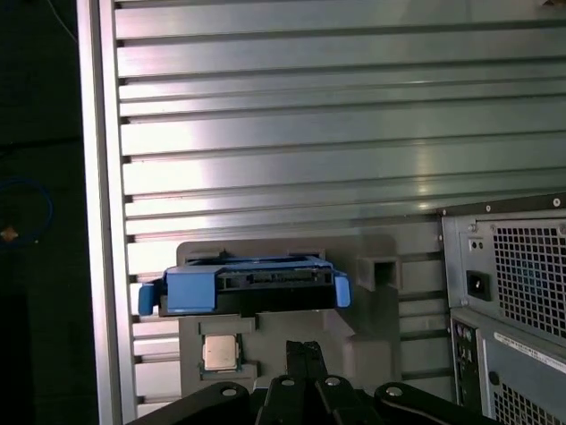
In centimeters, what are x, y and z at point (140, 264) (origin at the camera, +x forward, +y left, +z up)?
(35.1, 14.2, -5.2)

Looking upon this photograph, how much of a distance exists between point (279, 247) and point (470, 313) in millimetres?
190

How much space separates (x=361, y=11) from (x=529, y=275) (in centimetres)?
29.7

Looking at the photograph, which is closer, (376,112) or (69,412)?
(376,112)

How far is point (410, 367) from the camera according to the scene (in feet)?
1.164

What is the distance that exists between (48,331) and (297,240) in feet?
3.728

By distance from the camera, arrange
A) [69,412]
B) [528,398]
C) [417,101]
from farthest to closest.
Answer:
[69,412]
[417,101]
[528,398]

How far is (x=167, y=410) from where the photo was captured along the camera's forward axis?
95 millimetres

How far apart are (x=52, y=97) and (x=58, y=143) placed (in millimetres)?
158

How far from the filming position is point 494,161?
37.0 cm

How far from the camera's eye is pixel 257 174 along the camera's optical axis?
359 millimetres

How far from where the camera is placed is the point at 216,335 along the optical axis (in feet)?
1.100

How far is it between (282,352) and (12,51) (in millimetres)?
1389

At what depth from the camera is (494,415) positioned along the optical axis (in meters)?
0.288

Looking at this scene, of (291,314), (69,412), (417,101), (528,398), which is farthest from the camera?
(69,412)

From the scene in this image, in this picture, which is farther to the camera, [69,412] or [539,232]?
[69,412]

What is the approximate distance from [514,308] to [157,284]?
0.877ft

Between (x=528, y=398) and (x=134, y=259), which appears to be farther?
(x=134, y=259)

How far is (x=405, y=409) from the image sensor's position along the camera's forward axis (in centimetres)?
9.9

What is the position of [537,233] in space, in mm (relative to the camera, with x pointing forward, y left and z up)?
(248, -181, -15)

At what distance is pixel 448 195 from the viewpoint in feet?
1.202

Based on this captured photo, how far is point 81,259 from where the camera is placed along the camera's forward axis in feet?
3.710

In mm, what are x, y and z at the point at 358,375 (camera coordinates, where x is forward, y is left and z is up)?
(209, -45, -97)
